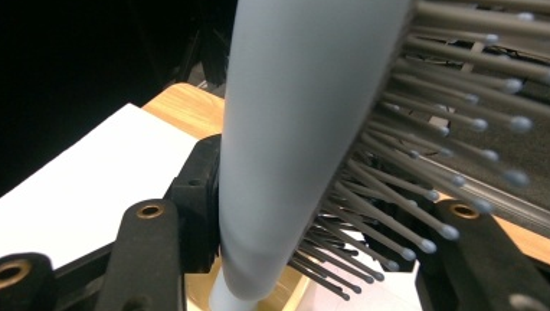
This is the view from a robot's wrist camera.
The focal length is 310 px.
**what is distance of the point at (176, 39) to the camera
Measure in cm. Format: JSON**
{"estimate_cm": 134.7}

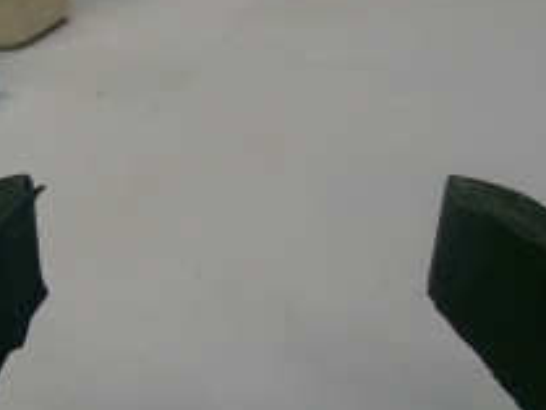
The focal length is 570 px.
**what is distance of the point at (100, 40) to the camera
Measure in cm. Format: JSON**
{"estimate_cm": 38.6}

